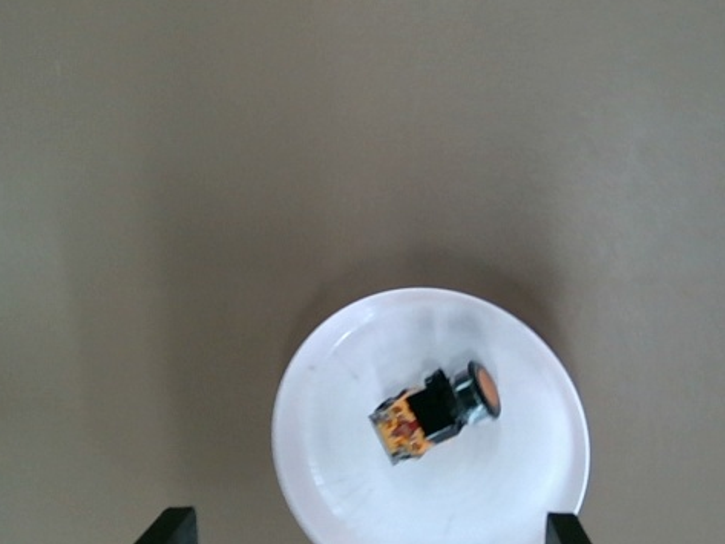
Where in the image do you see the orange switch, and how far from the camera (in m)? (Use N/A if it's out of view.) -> x=437, y=408, 0.316 m
